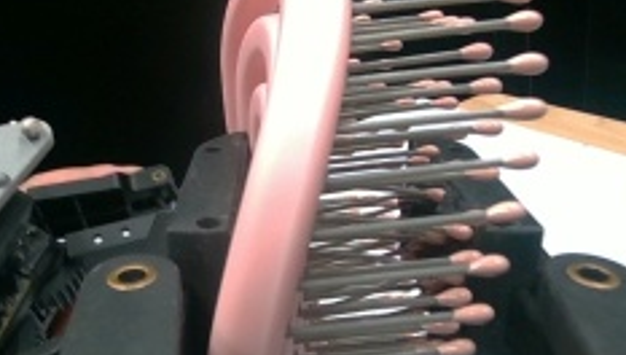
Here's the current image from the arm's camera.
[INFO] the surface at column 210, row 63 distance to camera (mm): 1204
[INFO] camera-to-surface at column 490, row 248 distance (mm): 81
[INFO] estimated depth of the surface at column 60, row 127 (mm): 1090
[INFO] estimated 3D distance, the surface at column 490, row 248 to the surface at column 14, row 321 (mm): 162
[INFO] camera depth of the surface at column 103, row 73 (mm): 1099
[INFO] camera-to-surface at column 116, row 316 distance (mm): 63
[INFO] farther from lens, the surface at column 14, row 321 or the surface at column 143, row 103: surface at column 143, row 103
